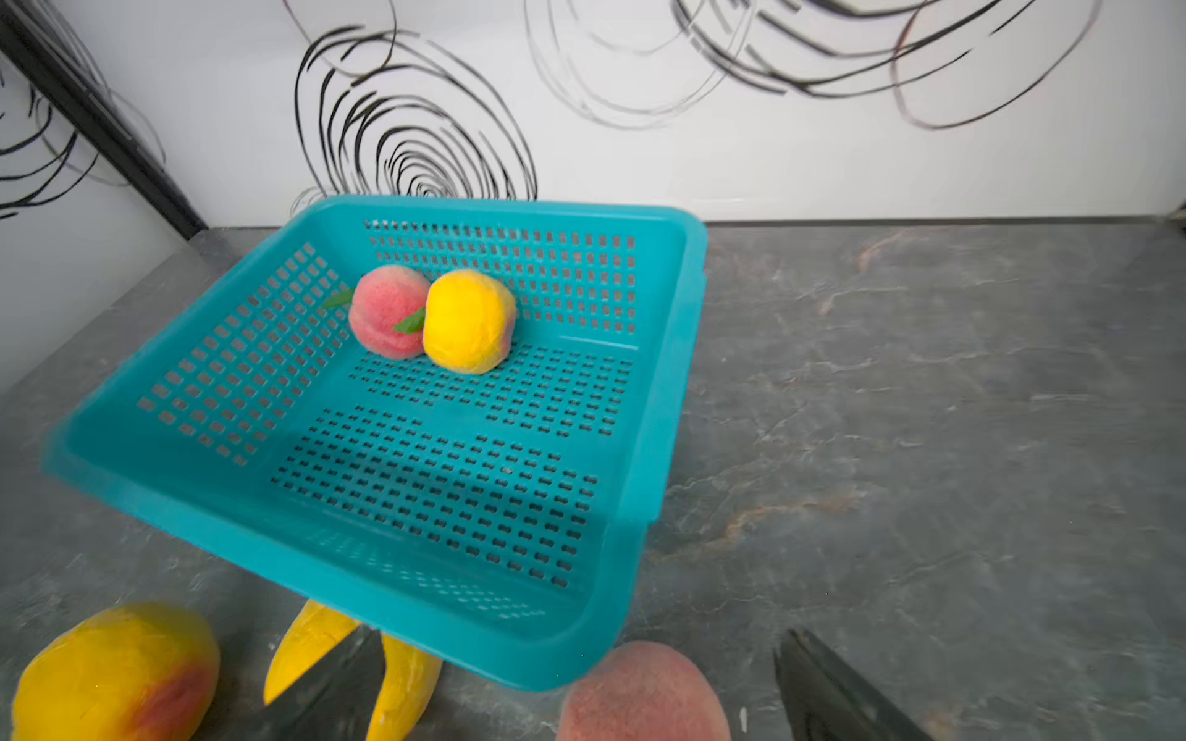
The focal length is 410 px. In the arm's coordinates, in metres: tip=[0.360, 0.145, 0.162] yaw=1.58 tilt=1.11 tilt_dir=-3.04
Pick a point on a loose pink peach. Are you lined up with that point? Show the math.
Loose pink peach: pixel (641, 692)
Where the gripper would land if it went straight down: (625, 637)
Error right in the picture ≈ 0.002 m
Error up in the picture ≈ -0.014 m
Picture right, in the arm's axes = (cos(yaw), sin(yaw)) = (cos(1.58), sin(1.58)) = (-0.009, 1.000)
Picture up, in the arm's axes = (-sin(yaw), cos(yaw)) = (-1.000, -0.009)
Move = error right × picture right + error up × picture up = 0.002 × (-0.009, 1.000) + (-0.014) × (-1.000, -0.009) = (0.014, 0.002) m
Goal = tip + move = (0.360, 0.145) + (0.014, 0.002) = (0.374, 0.147) m
Length of the move = √(0.014² + 0.002²) = 0.014 m
Lined up (within 0.02 m)? 0.014 < 0.02, so yes
